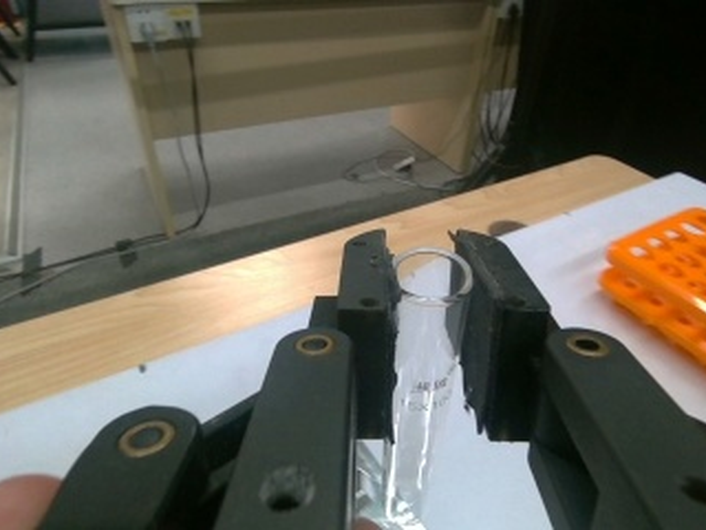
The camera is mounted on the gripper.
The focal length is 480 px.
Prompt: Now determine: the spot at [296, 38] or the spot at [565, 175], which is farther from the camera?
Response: the spot at [296, 38]

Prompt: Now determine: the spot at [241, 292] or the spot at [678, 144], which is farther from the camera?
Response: the spot at [678, 144]

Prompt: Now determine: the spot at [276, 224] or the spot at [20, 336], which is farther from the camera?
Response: the spot at [276, 224]

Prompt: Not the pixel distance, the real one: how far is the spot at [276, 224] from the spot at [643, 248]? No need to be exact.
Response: 1384 mm

